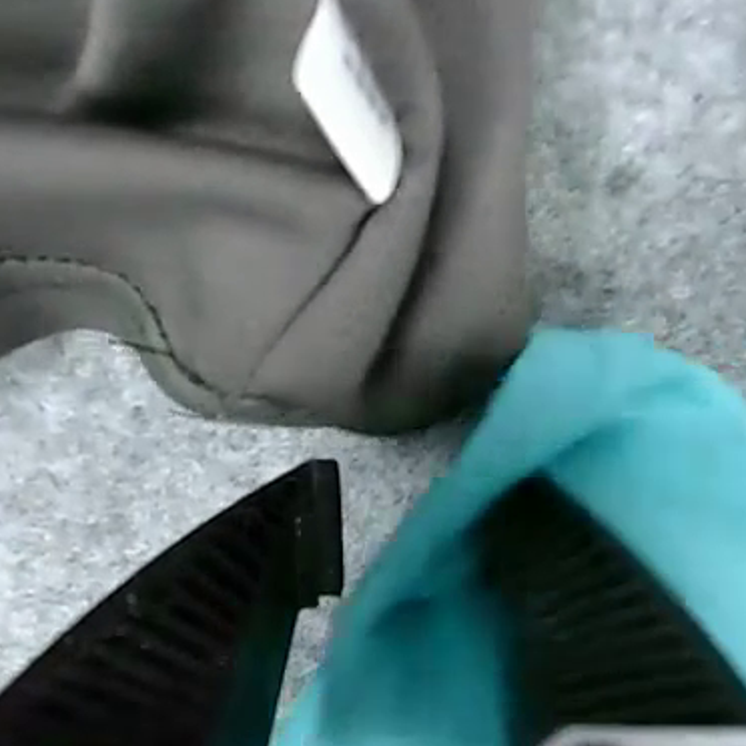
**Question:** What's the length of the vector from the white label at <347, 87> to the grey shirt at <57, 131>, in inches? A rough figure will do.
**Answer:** 1 inch.

